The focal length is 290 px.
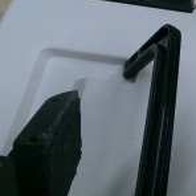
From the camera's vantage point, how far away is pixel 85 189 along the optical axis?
0.477 ft

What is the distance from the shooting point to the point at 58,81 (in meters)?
0.175

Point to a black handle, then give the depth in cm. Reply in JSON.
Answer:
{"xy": [159, 133], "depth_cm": 8.3}

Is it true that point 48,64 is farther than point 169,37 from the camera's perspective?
Yes

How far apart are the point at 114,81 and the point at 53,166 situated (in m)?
0.102

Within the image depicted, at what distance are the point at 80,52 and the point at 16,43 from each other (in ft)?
0.131

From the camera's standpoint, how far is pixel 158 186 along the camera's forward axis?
0.079m

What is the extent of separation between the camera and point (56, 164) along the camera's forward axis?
0.251ft

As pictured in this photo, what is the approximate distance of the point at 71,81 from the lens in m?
0.174

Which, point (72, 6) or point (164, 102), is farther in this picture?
point (72, 6)

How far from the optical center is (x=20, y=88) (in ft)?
0.555

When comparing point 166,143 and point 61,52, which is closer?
point 166,143

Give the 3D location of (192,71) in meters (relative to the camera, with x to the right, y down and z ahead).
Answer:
(0.057, -0.016, 0.167)

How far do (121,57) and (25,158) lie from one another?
114 millimetres

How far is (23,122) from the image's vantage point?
16.4 centimetres

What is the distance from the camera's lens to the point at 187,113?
0.157 m

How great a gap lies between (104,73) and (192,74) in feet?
0.175

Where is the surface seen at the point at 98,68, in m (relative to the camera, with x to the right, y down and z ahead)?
(0.001, -0.018, 0.177)
